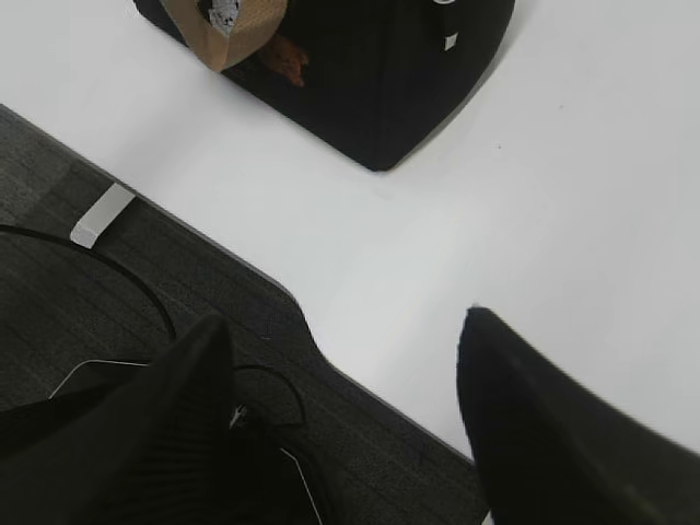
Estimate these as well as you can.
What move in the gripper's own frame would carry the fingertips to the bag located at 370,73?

The TCP reaches the bag located at 370,73 after a tool-frame translation of 1.7 cm to the right, 3.5 cm up and 21.2 cm forward.

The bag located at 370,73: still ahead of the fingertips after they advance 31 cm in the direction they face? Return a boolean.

false

